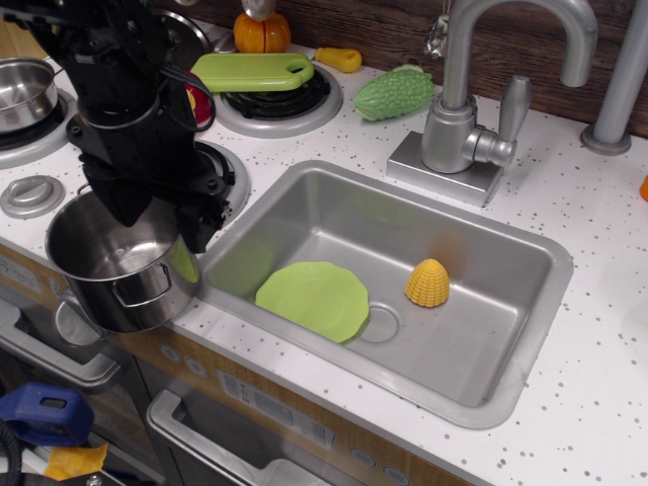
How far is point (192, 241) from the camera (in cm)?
36.4
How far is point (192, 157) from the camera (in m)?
0.340
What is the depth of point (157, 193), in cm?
35.7
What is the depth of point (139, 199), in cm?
40.2
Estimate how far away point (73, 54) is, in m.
0.271
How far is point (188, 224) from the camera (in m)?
0.346
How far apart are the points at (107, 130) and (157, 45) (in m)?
0.047
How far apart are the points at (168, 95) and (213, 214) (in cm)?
6.8
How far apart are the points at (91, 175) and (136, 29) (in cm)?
10.6
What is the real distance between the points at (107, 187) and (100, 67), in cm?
10.9
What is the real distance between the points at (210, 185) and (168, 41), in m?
0.075
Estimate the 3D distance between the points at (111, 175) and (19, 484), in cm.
17.7
